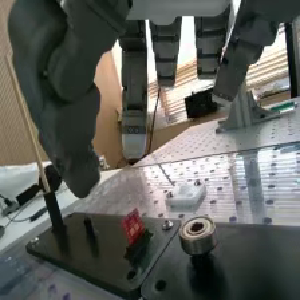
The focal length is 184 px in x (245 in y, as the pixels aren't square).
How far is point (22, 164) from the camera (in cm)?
214.0
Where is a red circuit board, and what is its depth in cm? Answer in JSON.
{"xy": [133, 226], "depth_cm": 15.2}
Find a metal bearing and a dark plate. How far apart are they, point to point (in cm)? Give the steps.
Metal bearing: pixel (197, 234), depth ≈ 11.2 cm
Dark plate: pixel (79, 263), depth ≈ 15.9 cm
Difference across the image ≈ 9.8 cm
Depth difference = 15.9 - 11.2 = 4.7 cm
Distance = √(difference across the image² + depth difference²) = √(9.8² + 4.7²) = 10.9 cm
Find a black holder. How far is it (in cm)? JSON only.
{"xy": [138, 248], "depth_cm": 14.7}
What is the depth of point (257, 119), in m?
0.437
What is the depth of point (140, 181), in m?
0.333
